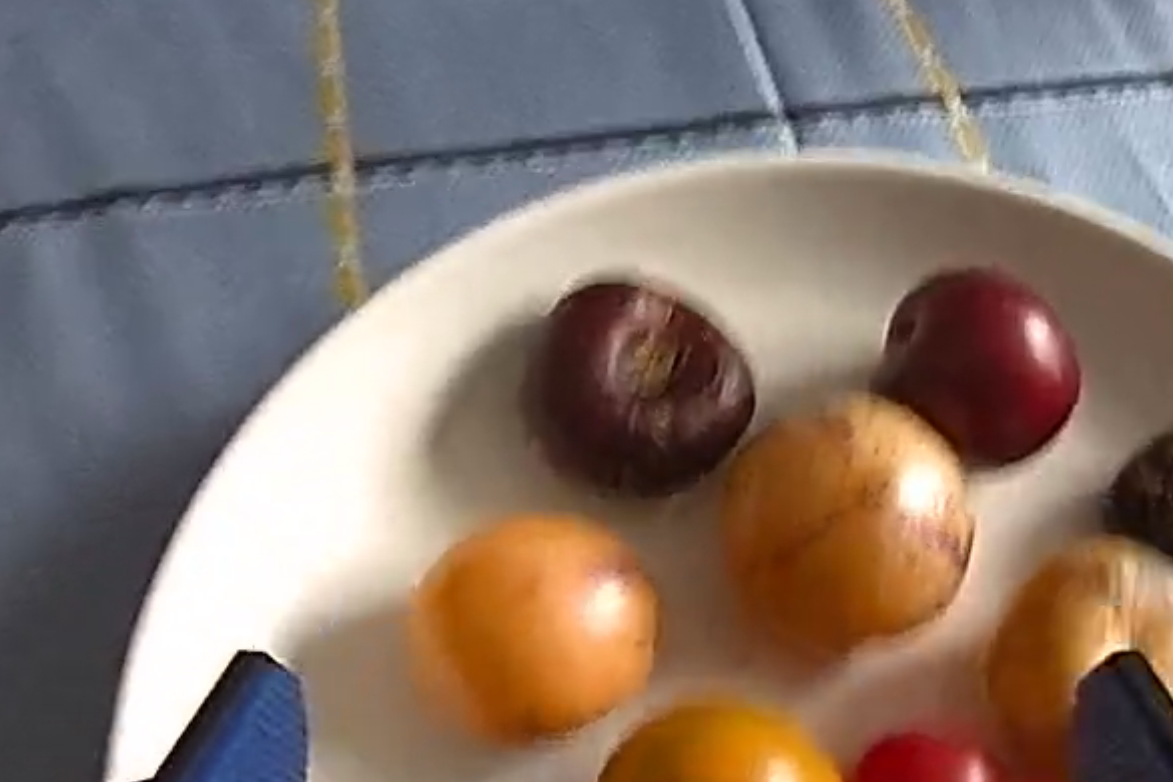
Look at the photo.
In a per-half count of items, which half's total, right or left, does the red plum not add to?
Left
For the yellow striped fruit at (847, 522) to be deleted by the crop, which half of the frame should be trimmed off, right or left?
Right
